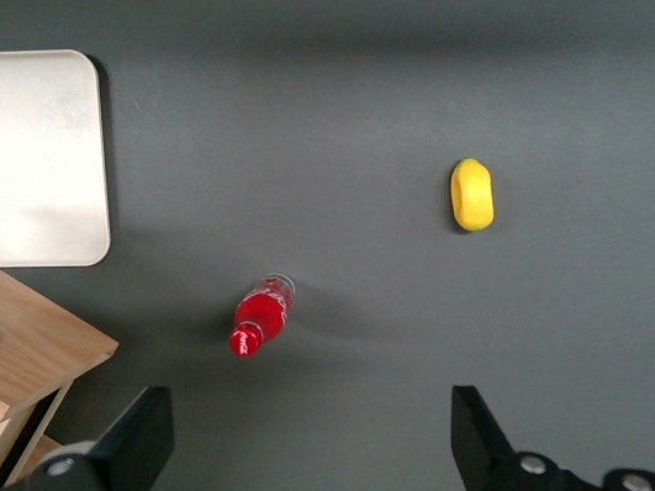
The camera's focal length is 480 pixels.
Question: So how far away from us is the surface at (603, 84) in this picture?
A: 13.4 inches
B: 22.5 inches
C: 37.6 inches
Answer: B

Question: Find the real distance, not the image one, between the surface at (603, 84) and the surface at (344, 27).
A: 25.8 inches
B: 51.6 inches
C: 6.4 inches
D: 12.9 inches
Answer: D

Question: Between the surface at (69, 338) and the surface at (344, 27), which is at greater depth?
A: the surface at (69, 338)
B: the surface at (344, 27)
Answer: B

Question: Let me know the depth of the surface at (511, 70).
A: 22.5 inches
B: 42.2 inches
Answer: A

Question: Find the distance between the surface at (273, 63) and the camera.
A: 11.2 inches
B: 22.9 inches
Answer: B

